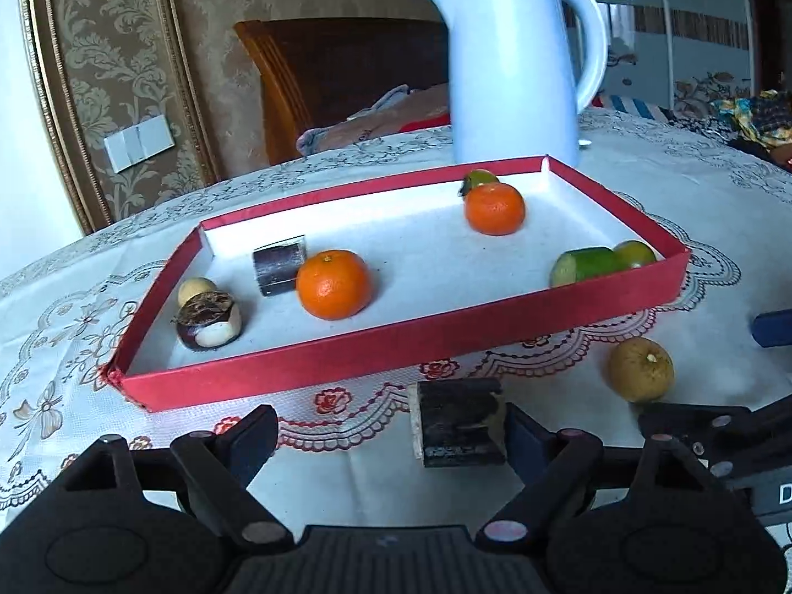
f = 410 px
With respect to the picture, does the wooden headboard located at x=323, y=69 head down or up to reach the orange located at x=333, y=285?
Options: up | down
down

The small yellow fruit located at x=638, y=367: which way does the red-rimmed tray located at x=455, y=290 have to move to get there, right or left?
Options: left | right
right

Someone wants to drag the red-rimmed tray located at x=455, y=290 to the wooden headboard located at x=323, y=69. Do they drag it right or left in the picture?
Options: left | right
left

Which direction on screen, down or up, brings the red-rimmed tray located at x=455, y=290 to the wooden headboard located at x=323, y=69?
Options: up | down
up

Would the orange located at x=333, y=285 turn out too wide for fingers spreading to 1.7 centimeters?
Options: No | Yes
Yes

